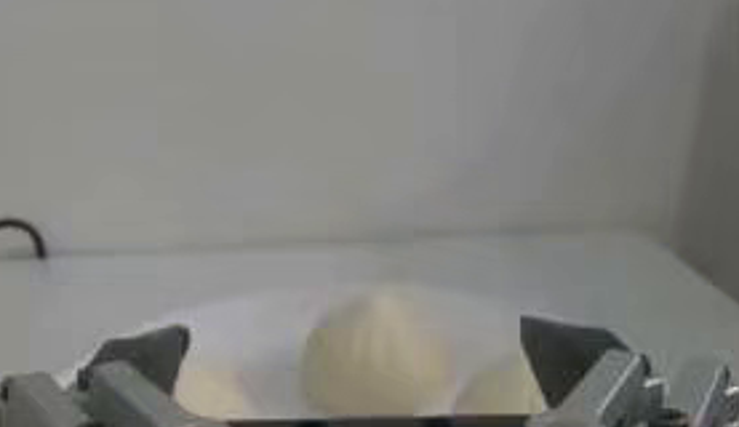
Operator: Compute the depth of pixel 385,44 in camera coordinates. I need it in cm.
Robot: 68.0 cm
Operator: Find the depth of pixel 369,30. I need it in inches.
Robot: 26.6 in
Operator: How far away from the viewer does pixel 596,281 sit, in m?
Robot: 0.641 m
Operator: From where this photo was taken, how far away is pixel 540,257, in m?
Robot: 0.684 m
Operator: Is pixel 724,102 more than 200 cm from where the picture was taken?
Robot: Nope
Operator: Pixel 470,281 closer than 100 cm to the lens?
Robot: Yep
